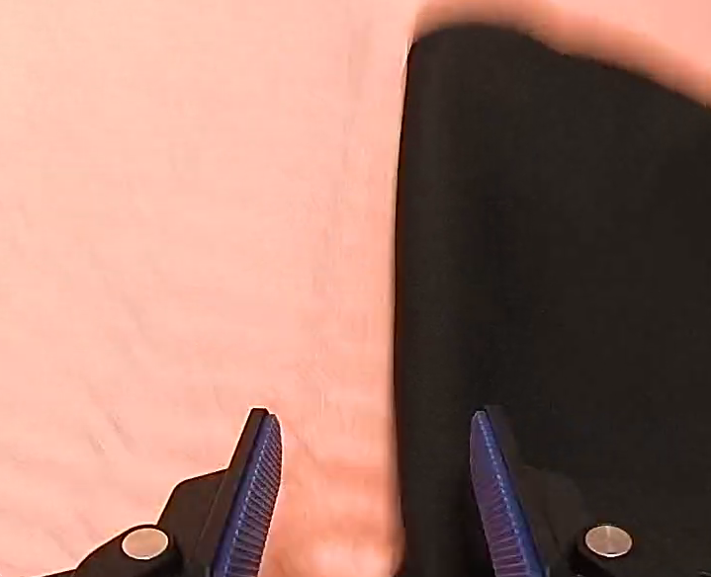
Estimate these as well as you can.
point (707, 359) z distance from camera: 22.5 cm
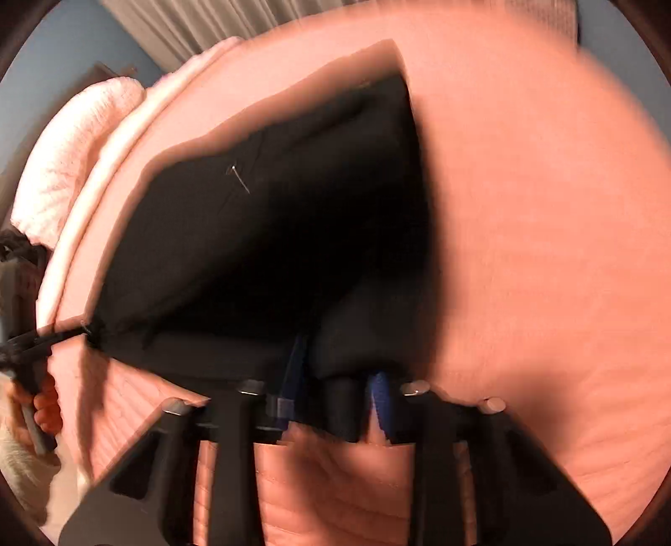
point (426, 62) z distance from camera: 17.6 cm
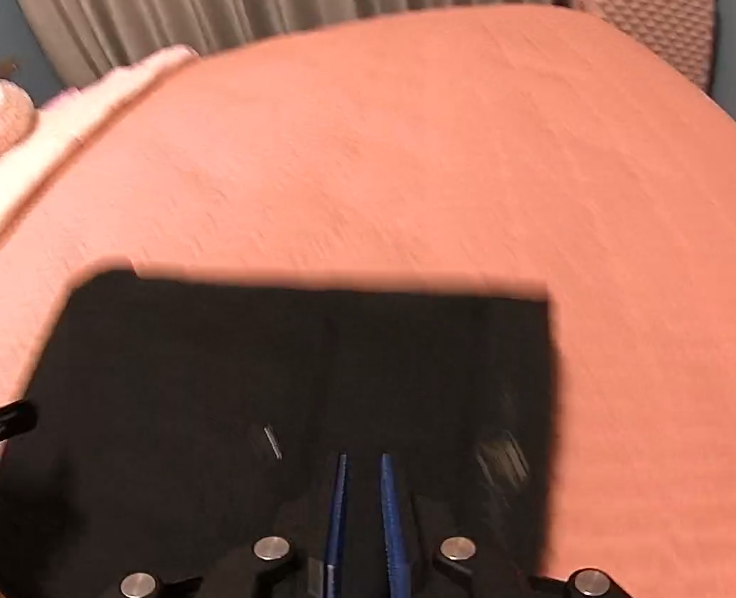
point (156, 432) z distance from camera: 19.3 cm
